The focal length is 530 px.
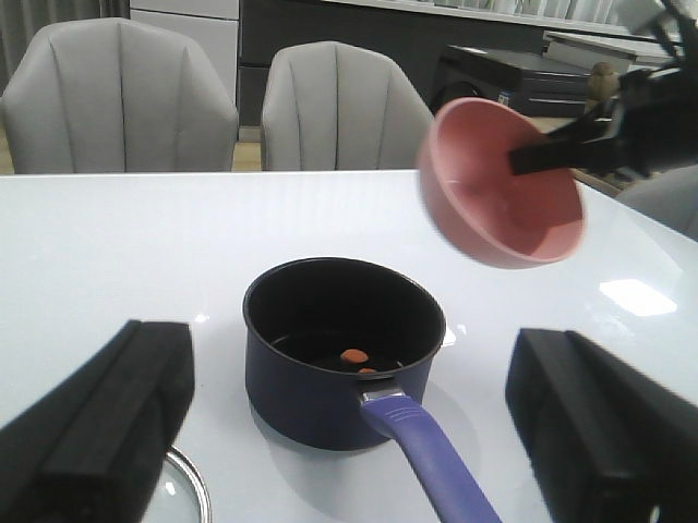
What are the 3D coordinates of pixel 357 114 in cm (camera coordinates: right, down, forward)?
(2.0, -33.0, 144.0)

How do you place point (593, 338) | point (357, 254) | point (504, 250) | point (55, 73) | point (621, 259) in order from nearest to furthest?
point (504, 250)
point (593, 338)
point (357, 254)
point (621, 259)
point (55, 73)

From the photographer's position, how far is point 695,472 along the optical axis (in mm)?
70

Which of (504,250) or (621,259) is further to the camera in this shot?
(621,259)

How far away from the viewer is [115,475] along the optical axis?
7.6 cm

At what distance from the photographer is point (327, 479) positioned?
1.303ft

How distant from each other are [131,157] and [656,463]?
1.368 m

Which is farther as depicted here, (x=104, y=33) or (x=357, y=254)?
(x=104, y=33)

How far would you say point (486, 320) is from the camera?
0.616 metres

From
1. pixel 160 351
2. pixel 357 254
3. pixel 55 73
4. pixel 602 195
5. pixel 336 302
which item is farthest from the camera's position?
pixel 55 73

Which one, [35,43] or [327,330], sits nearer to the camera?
[327,330]

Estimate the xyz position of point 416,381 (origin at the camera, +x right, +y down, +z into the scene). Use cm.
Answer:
(5.0, 10.9, 40.2)

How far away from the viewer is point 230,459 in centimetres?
40.3

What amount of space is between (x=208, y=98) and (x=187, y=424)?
966 mm

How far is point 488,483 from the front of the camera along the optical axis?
1.358ft

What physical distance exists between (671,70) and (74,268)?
0.593 m

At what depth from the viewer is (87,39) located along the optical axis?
1.196m

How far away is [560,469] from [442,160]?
338 mm

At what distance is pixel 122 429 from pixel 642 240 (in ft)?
3.148

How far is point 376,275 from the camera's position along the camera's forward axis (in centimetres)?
50.8

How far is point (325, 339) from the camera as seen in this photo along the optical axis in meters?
0.540

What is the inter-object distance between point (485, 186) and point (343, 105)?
3.466 ft

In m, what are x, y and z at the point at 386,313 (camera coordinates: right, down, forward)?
(0.035, 0.073, 0.512)
